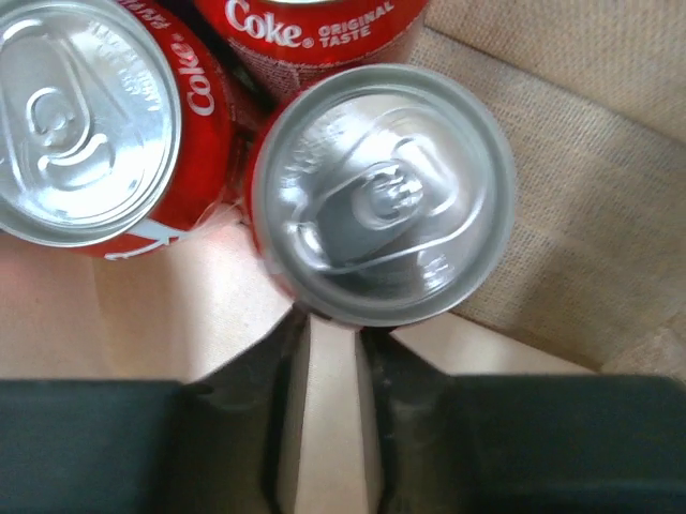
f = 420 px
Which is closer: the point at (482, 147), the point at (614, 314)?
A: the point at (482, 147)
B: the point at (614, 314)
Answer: A
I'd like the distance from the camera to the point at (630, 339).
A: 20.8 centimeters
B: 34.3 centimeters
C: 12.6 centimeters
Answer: A
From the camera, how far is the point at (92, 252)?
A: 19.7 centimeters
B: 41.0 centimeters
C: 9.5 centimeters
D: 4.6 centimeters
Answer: C
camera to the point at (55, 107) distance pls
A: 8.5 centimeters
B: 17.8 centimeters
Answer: A
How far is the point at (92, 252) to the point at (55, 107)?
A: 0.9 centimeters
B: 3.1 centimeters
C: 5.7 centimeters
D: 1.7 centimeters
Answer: B
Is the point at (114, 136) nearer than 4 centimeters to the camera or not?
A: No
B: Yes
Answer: A
